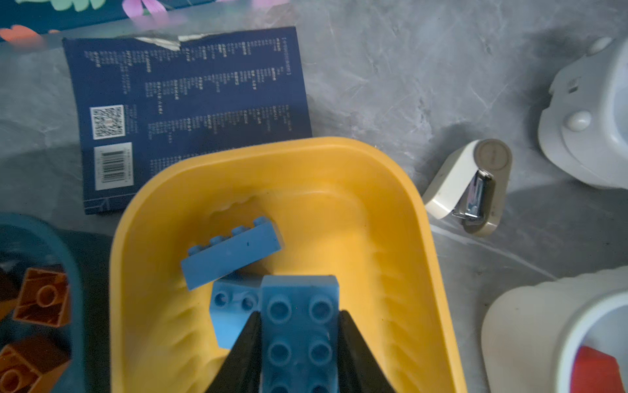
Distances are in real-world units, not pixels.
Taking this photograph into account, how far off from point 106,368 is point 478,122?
30.5 cm

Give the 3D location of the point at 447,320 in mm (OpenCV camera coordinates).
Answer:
(69, 56, 105)

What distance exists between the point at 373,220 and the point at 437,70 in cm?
15.0

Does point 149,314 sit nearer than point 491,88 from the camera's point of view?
Yes

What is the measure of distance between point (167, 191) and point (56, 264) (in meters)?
0.111

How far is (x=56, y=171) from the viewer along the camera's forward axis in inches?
7.17

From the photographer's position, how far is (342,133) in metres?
0.189

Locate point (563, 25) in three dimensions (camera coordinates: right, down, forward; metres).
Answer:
(0.246, -0.153, 0.209)

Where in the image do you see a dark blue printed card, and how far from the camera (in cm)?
(186, 95), 18.2 cm

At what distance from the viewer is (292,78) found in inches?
7.34

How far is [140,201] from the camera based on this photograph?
0.389ft

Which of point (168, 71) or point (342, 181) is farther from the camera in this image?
point (168, 71)

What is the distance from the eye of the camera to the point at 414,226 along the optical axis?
11.7 centimetres

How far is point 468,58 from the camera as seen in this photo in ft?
0.666

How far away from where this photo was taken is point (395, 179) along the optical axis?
118 millimetres

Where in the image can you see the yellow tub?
(271,153)

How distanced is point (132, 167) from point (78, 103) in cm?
6.8

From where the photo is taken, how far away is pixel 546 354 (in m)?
0.109

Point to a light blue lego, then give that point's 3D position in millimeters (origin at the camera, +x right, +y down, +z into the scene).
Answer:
[298,296], at (-3, 35, 83)
